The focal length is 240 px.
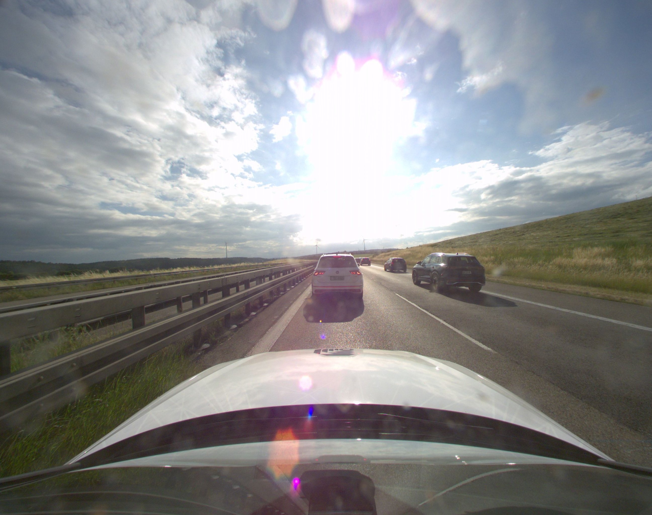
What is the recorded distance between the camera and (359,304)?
7652 mm

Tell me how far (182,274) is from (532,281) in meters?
29.7

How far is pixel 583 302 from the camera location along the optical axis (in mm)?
7794

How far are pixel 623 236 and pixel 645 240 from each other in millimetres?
4906

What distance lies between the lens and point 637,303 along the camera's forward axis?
24.8 feet

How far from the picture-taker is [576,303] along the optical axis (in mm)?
7497

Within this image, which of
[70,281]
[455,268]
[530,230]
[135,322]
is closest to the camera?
[135,322]

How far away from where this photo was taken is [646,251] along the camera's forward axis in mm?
17785

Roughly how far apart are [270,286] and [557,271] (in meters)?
16.9

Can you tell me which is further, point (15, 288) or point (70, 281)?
point (70, 281)

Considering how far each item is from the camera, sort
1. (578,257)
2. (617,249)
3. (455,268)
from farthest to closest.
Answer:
(617,249)
(578,257)
(455,268)

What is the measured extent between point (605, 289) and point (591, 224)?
45472 mm

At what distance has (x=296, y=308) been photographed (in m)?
7.27

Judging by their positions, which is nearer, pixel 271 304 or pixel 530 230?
pixel 271 304

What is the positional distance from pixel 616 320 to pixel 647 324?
443 mm

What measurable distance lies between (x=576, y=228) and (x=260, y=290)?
5445 cm

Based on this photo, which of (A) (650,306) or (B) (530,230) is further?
(B) (530,230)

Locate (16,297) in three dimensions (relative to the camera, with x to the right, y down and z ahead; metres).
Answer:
(-15.70, 2.04, 12.20)

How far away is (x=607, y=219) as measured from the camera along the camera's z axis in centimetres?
4273

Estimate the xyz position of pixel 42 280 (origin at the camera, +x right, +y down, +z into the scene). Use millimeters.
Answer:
(-16528, 1371, 13996)

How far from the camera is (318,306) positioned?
7560 mm

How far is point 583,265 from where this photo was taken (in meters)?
16.3

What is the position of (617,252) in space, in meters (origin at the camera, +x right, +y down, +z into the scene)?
(21.18, -0.27, 18.02)
